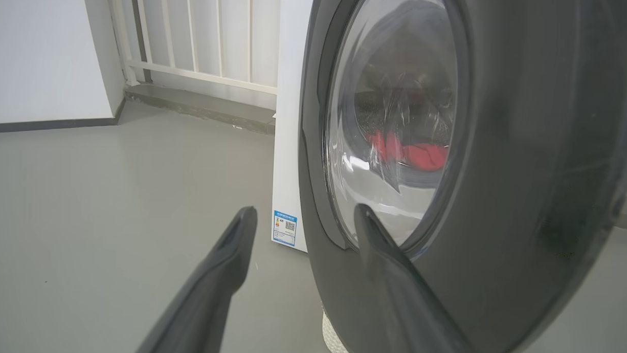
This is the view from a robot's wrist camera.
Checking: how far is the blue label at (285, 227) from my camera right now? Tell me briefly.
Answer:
Roughly 643 mm.
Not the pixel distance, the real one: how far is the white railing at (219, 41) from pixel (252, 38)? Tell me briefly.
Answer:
It comes to 175 mm.
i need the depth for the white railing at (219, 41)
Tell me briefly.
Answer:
The white railing at (219, 41) sits about 1180 mm away.
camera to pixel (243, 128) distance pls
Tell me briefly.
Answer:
About 1253 mm.
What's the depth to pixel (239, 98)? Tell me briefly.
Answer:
Around 1331 mm.
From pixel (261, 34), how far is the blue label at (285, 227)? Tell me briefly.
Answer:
It comes to 909 mm.
